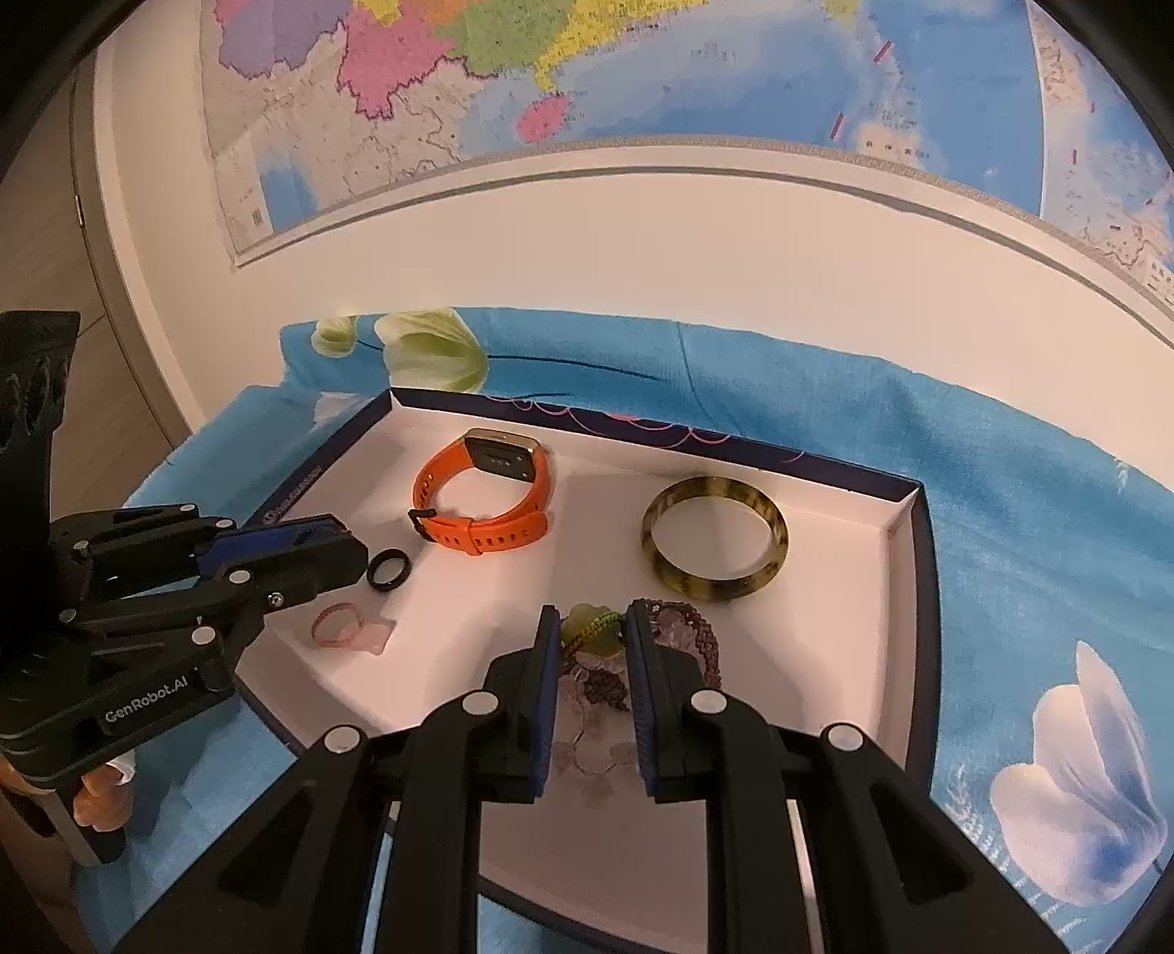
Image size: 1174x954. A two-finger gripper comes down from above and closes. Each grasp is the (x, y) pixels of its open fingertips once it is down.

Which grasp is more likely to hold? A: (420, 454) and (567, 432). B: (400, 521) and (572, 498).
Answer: B

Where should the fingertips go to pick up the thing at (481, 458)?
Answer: [[402, 531], [566, 478]]

